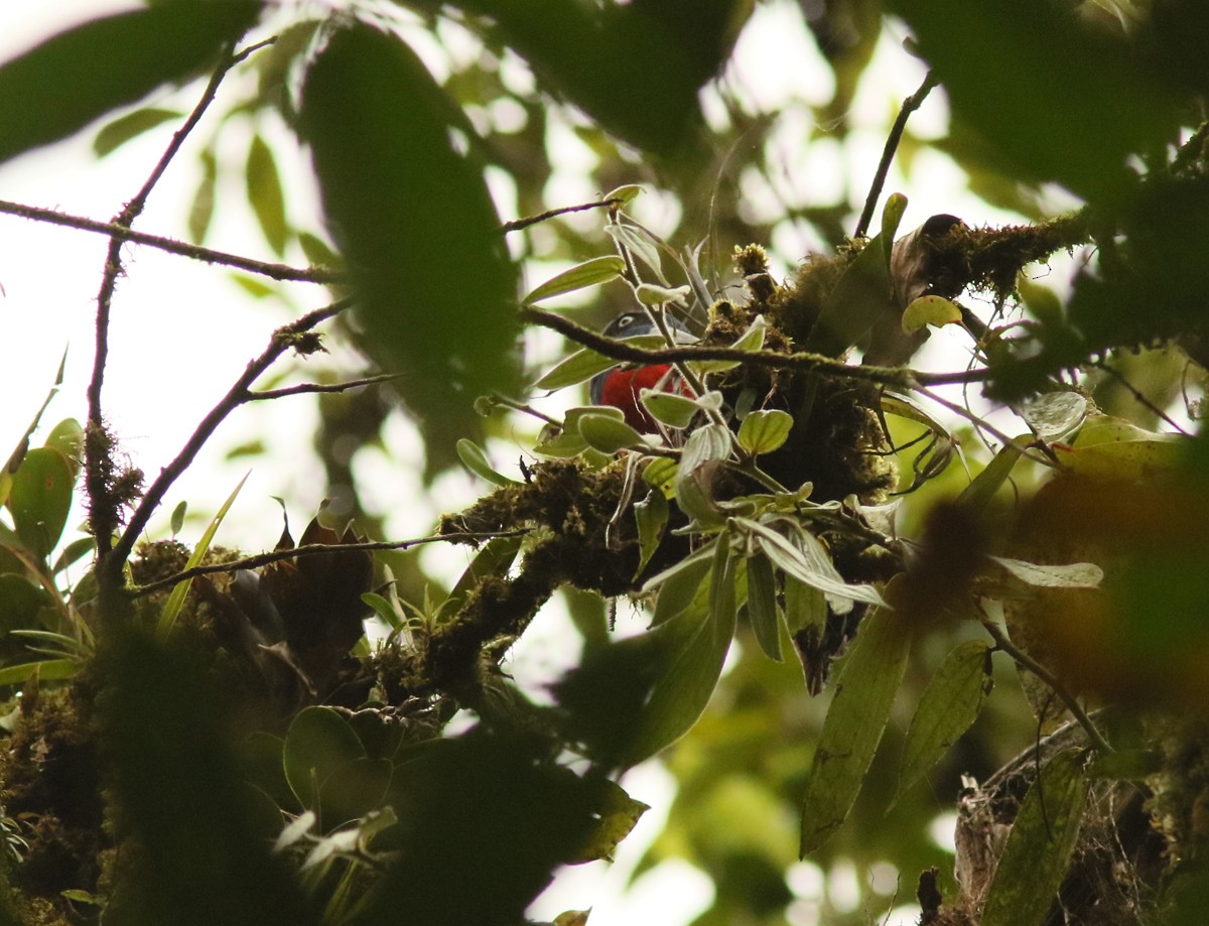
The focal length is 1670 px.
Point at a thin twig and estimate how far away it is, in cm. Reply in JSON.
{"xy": [103, 310], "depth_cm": 114.3}
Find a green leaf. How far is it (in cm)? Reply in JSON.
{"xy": [413, 229], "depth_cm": 60.1}
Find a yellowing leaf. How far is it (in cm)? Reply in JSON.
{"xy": [578, 278], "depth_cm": 121.2}
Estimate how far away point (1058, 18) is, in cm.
60.1
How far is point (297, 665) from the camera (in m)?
1.266
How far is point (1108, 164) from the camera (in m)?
0.595
